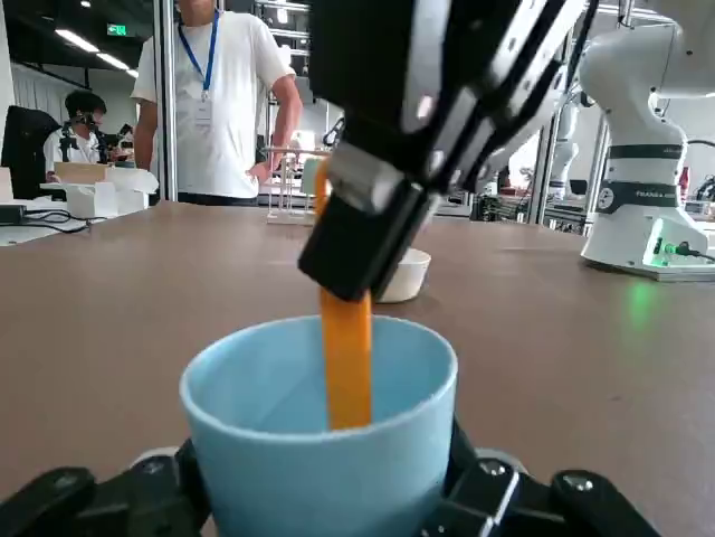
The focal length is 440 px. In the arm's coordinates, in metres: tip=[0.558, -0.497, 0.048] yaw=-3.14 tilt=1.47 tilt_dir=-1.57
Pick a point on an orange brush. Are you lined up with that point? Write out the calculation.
Orange brush: at (345, 358)
Spot straight below the gripper: (331, 535)
Offset right in the picture ≈ 0.003 m
Offset up in the picture ≈ -0.018 m (measured parallel to the ground, though from here the point appears above the landing spot)
Picture right, in the arm's axes = (cos(yaw), sin(yaw)) = (cos(-3.14), sin(-3.14)) = (-1.000, -0.002)
Picture up, in the arm's axes = (-sin(yaw), cos(yaw)) = (0.002, -1.000)
Move = offset right × picture right + offset up × picture up = 0.003 × (-1.000, -0.002) + (-0.018) × (0.002, -1.000) = (-0.003, 0.018) m
New position = tip + move = (0.558, -0.497) + (-0.003, 0.018) = (0.555, -0.479) m
Distance to move = √((-0.003)² + 0.018²) = 0.018 m
Lined up (within 0.02 m)? 0.018 < 0.02, so yes
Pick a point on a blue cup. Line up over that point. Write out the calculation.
Blue cup: at (318, 448)
Spot straight below the gripper: (331, 535)
Offset right in the picture ≈ 0.000 m
Offset up in the picture ≈ -0.067 m (measured parallel to the ground, though from here the point appears above the landing spot)
Picture right, in the arm's axes = (cos(yaw), sin(yaw)) = (cos(-3.14), sin(-3.14)) = (-1.000, -0.002)
Picture up, in the arm's axes = (-sin(yaw), cos(yaw)) = (0.002, -1.000)
Move = offset right × picture right + offset up × picture up = 0.000 × (-1.000, -0.002) + (-0.067) × (0.002, -1.000) = (0.000, 0.067) m
New position = tip + move = (0.558, -0.497) + (0.000, 0.067) = (0.558, -0.430) m
Distance to move = √(0.000² + 0.067²) = 0.067 m
Lined up already (within 0.02 m)? 0.067 ≥ 0.02, so no
